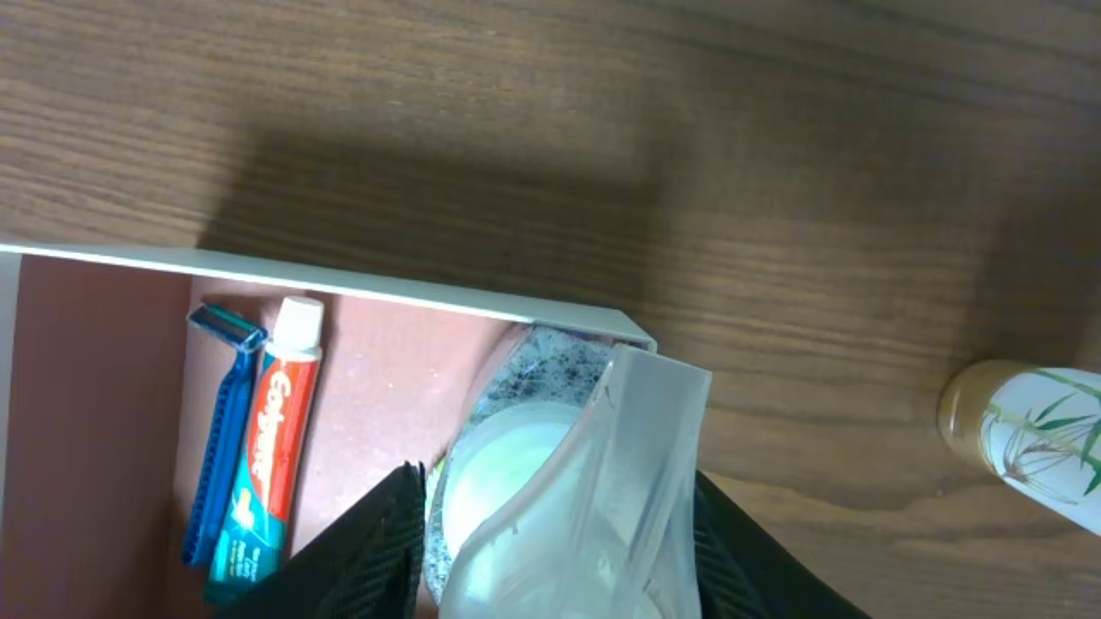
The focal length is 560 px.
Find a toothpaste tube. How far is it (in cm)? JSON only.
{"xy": [246, 561], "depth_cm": 23.8}
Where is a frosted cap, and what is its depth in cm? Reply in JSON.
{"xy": [296, 334], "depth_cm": 22.4}
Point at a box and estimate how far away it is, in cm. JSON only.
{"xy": [112, 372], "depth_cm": 20.1}
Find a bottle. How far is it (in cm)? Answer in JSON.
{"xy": [1019, 411], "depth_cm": 19.9}
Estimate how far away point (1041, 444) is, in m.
0.187
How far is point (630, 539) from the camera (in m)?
0.077
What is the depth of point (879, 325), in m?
0.237
